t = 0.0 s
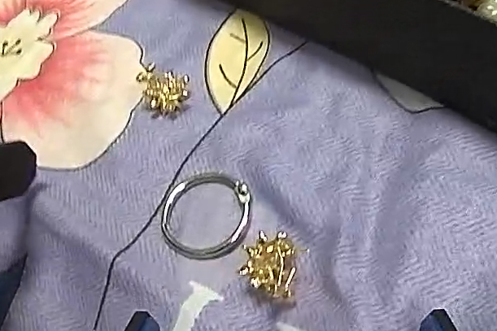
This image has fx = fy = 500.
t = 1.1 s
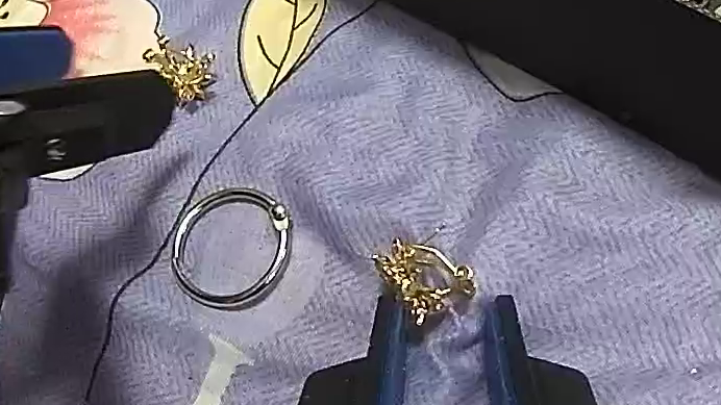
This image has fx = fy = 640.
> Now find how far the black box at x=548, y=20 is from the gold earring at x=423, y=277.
Straight-line distance, the gold earring at x=423, y=277 to the black box at x=548, y=20: 6.3 centimetres.
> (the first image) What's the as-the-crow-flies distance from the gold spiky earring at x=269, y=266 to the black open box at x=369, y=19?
Measured point to point, the gold spiky earring at x=269, y=266 and the black open box at x=369, y=19 are 8.8 centimetres apart.
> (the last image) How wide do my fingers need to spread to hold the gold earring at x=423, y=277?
The physical width of the gold earring at x=423, y=277 comes out to 1.4 centimetres.
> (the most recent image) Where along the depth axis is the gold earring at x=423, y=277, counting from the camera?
From where the picture was taken, the gold earring at x=423, y=277 is about 12.9 centimetres away.
